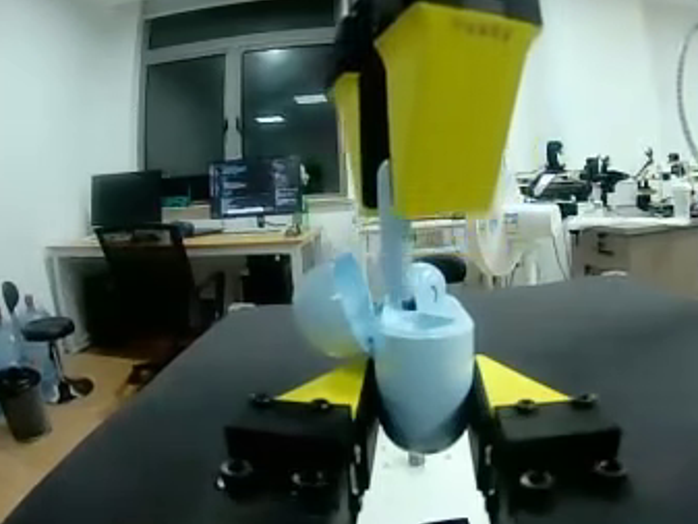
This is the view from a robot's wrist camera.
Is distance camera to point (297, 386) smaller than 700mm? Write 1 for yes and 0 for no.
1

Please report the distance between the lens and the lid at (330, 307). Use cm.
11.5cm

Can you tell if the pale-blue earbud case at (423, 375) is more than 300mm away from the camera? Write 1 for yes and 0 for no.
0

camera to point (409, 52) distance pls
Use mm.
68mm

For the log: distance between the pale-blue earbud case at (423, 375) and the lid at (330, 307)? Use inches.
1.2in

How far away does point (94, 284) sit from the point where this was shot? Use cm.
247.1cm

